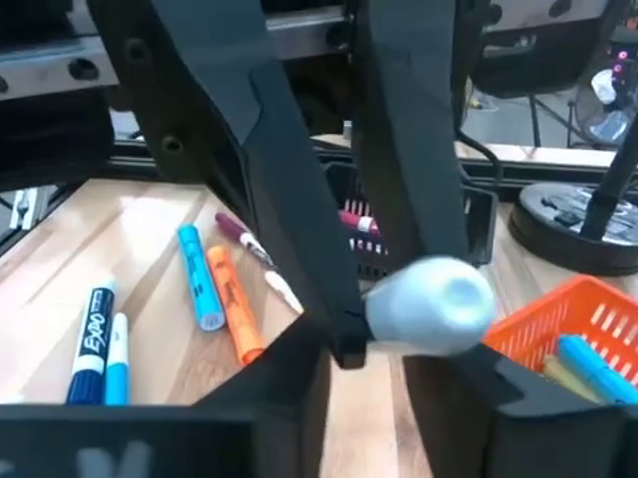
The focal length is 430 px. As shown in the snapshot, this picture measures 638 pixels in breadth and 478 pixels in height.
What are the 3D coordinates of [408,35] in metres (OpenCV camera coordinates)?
(0.016, -0.037, 0.077)

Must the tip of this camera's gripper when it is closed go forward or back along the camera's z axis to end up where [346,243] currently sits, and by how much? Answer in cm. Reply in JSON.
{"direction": "back", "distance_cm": 4.5}

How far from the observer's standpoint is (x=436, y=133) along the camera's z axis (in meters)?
0.070

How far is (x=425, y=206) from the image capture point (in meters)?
0.065

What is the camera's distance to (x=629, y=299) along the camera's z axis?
254 millimetres

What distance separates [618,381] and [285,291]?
21.6 cm

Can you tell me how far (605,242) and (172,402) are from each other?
36.0 centimetres

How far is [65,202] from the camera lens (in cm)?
43.7

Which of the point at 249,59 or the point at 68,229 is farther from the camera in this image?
the point at 68,229

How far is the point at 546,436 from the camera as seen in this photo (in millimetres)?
47

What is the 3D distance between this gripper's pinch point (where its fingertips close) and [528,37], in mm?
97

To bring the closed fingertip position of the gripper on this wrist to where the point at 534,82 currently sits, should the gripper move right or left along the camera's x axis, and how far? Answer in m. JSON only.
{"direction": "right", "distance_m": 0.056}

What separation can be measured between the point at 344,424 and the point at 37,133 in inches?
8.07

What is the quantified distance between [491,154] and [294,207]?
1.543ft

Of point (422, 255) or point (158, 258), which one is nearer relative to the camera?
point (422, 255)

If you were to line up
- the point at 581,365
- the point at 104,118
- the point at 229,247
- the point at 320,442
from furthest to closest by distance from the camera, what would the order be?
the point at 229,247
the point at 581,365
the point at 104,118
the point at 320,442

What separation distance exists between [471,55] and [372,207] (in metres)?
0.044

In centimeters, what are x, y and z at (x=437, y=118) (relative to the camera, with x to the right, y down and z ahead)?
(2.0, -2.0, 7.1)

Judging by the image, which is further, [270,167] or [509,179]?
[509,179]

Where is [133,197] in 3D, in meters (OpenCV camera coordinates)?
(-0.192, -0.043, 0.449)

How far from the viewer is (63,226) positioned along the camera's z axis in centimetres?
39.9

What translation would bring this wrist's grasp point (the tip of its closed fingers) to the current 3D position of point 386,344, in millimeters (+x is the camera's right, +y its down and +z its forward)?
(-2, -4, -46)

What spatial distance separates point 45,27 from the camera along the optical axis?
0.097 m

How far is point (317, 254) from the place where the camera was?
63mm

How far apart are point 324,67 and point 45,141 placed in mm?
79

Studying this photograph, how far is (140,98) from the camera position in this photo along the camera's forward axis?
0.091m

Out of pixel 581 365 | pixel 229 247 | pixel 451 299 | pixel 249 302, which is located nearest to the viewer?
pixel 451 299
